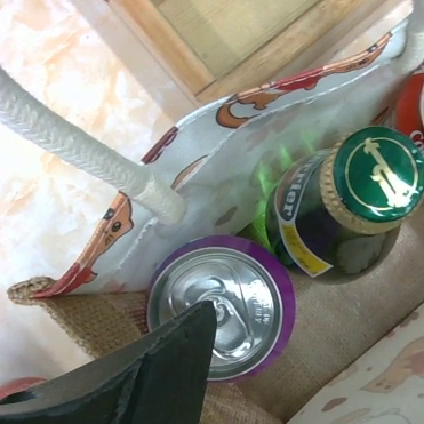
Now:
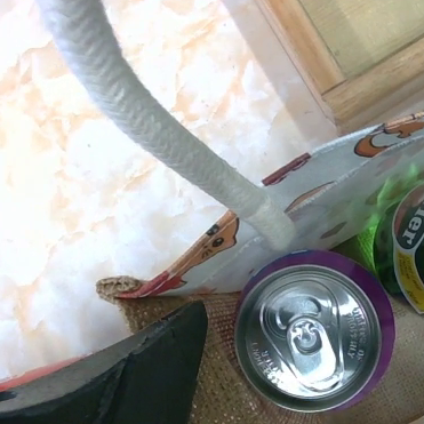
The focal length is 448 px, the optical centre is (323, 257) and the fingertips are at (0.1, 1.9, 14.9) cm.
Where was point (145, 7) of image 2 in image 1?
out of view
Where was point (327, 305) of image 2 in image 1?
[229, 281]
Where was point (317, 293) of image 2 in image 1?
[218, 272]
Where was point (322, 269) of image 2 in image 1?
[221, 249]
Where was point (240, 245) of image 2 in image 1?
[138, 228]
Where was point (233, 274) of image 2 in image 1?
[139, 266]
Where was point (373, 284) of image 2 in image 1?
[269, 258]
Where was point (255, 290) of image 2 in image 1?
[161, 278]
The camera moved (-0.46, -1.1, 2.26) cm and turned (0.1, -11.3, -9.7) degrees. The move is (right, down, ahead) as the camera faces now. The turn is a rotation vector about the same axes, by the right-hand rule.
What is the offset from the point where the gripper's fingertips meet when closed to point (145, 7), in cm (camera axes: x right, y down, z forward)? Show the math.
Same point in image 1: out of view, so can't triangulate
Depth by eye ≈ 29.3 cm
Right of the camera ≈ -11.8 cm
Down from the camera ≈ -16.6 cm
From the fingertips = (right, down, depth) − fingertips = (-11.8, -16.6, 29.3) − (0.1, 1.9, 14.9) = (-11.9, -18.5, 14.4) cm
Is that point where the fingertips would close? no
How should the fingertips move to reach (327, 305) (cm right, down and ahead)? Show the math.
Same point in image 1: (229, 281)
Lens distortion: small
With the camera's turn undone = (229, 281) rotated by (-0.1, 11.3, 9.7) degrees = (316, 273)
Disparity in y = 273 − 305 = -32 px
Pixels from centre = 273 − 257 = 16 px
Depth = (focal length × move down − pixels from centre × move ahead) ÷ disparity = (448 × (-1.1) − 16 × 2.26) ÷ (-32) = (-492.8 − 36.16) ÷ (-32) = -528.96 ÷ (-32) = 16.5 cm
Right of the camera = (x − centre x) × depth ÷ focal length = (327 − 323) × 16.5 ÷ 448 = 0.1 cm
Down from the camera = (y − centre y) × depth ÷ focal length = (305 − 257) × 16.5 ÷ 448 = 1.8 cm
From the fingertips = (right, down, depth) − fingertips = (0.1, 1.8, 16.5) − (0.1, 1.9, 14.9) = (0.0, -0.1, 1.6) cm
Is that point where the fingertips would close? maybe
